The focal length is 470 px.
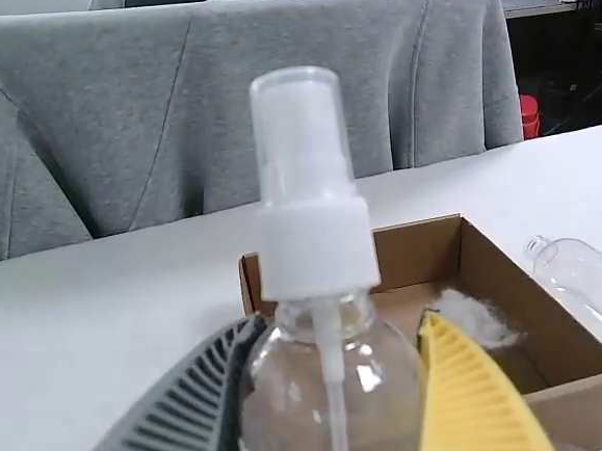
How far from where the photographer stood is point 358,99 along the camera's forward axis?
0.456 meters

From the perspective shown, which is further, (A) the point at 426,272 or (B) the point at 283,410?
(A) the point at 426,272

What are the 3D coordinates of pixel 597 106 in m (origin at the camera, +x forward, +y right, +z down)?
(1.813, 1.154, -0.464)

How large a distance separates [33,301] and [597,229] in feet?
1.545

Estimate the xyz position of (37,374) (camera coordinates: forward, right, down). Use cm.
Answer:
(32.0, -17.7, 10.1)

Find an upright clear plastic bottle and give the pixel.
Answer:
(322, 402)

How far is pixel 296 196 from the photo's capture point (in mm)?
102

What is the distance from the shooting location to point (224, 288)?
14.82 inches

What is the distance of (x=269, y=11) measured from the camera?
387 mm

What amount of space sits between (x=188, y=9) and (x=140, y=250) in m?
0.212

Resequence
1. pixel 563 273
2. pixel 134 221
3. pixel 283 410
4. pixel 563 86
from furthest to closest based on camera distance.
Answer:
pixel 563 86 > pixel 134 221 > pixel 563 273 > pixel 283 410

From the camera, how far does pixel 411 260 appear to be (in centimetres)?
34.3

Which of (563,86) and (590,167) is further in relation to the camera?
(563,86)

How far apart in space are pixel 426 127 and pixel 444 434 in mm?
462

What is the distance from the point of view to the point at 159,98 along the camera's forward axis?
0.409m

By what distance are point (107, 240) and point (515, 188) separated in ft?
1.325

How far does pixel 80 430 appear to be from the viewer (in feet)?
0.902

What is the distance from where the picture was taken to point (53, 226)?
0.452m
